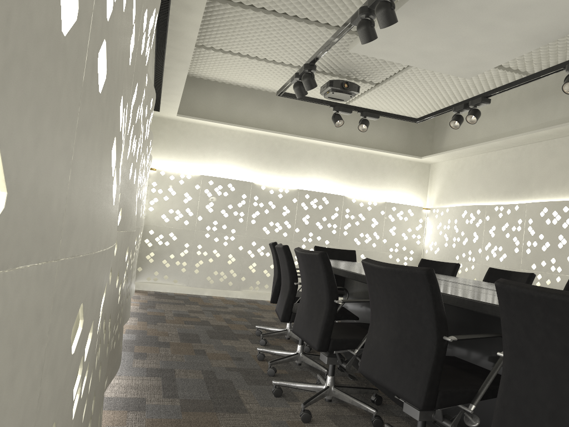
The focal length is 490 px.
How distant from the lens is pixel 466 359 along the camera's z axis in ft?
7.04

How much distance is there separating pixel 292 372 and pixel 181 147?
3.58 metres

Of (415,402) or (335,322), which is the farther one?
(335,322)

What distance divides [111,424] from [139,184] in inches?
46.9

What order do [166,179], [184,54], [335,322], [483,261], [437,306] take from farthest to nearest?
1. [166,179]
2. [483,261]
3. [184,54]
4. [335,322]
5. [437,306]

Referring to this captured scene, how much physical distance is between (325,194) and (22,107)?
5.89 meters

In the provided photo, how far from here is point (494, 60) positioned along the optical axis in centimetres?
333

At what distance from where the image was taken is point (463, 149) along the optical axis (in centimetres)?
556

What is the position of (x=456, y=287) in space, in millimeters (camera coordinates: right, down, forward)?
(834, 357, 2389)

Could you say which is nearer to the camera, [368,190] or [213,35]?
[213,35]

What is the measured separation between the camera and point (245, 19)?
155 inches

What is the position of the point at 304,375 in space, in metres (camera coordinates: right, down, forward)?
(0.12, 0.96, 2.92)

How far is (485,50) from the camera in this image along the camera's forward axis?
3.20 m

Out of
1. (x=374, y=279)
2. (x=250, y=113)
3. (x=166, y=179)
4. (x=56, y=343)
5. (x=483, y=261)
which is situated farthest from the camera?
(x=250, y=113)

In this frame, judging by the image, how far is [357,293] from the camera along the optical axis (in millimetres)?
3409

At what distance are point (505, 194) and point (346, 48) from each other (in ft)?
7.78

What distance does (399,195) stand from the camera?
6582 mm

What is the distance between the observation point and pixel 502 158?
5339 mm

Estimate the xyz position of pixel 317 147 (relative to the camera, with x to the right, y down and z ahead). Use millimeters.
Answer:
(414, -846, 6282)

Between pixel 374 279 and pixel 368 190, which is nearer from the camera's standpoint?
pixel 374 279

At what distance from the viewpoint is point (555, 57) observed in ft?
13.0

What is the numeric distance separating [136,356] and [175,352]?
28 cm

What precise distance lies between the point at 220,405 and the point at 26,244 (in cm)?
213
